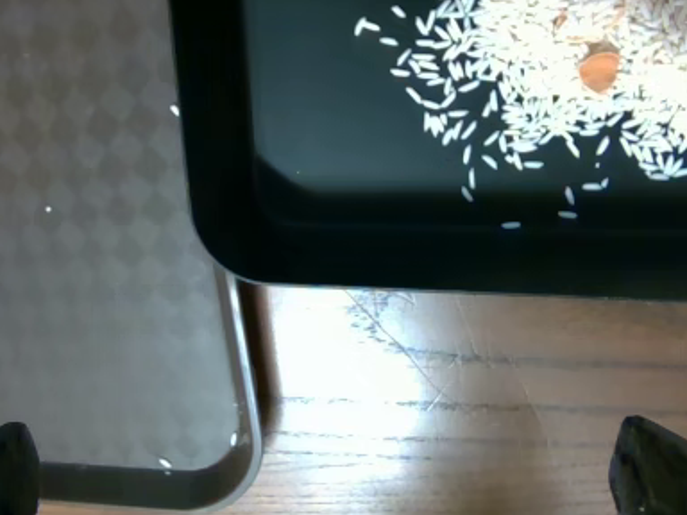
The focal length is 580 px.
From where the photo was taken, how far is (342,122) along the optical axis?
0.213 meters

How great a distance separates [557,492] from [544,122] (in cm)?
15.6

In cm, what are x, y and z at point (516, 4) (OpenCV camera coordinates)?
(5.5, -8.2, 18.9)

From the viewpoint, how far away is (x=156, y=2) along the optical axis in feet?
0.683

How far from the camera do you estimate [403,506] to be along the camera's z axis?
26.5cm

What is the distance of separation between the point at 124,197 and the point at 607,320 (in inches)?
7.74

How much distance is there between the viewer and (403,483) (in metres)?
0.262

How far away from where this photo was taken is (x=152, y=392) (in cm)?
26.5

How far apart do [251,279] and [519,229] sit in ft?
0.325

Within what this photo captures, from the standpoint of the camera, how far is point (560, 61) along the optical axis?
7.60 inches

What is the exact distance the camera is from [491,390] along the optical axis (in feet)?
0.788

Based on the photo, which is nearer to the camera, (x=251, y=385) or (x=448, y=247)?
(x=448, y=247)

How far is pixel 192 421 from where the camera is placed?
0.267 m

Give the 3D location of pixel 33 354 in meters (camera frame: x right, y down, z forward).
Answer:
(-0.149, 0.047, 0.270)

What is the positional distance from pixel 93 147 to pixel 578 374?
0.701ft

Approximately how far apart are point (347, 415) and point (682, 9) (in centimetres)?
19.2

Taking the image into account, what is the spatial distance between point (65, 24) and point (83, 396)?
16.8 centimetres

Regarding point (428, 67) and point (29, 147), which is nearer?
point (428, 67)

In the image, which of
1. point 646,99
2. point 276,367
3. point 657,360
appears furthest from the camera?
point 276,367

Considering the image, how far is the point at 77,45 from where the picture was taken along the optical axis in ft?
0.715

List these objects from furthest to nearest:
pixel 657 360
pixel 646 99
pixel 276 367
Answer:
pixel 276 367, pixel 657 360, pixel 646 99

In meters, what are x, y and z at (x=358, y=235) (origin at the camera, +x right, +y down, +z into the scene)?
(0.006, -0.009, 0.223)

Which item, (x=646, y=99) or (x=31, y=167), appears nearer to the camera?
(x=646, y=99)
